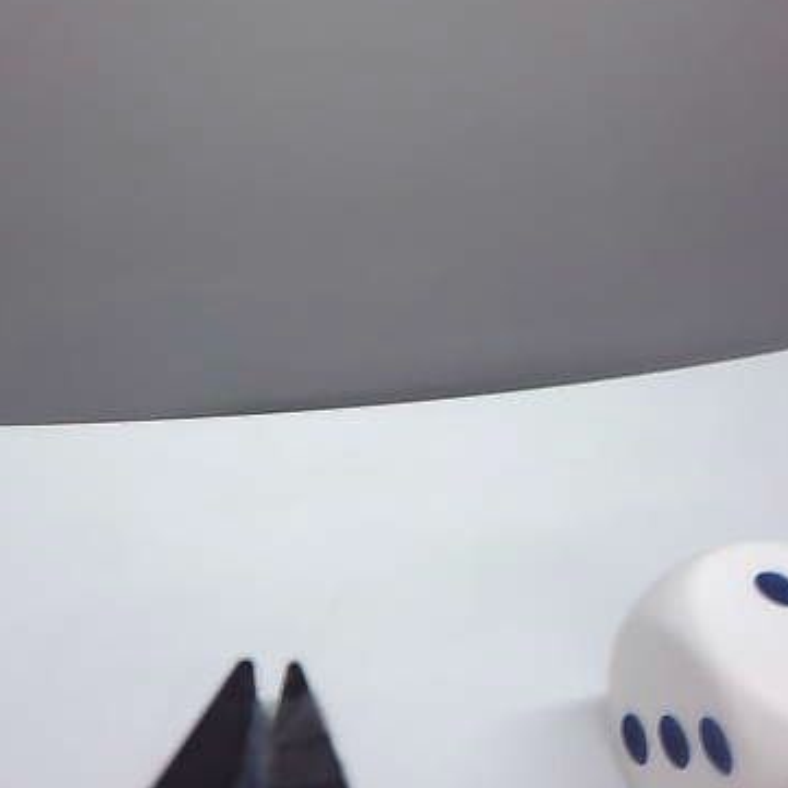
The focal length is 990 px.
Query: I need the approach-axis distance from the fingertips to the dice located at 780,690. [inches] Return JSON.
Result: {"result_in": 5.2}
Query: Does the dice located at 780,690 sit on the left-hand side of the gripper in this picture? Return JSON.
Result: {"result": false}
